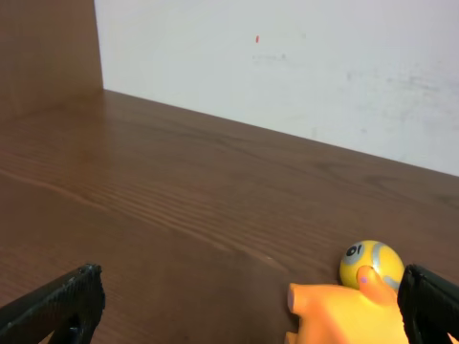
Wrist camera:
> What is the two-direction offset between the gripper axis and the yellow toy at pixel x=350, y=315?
right: 7.1 cm / down: 11.0 cm
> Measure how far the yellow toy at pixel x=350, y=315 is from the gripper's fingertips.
15.2 cm
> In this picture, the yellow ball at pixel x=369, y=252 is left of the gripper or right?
right
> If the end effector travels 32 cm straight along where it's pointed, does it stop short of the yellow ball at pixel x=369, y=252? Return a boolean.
false
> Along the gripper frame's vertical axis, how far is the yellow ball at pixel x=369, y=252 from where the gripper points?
down: 11.7 cm
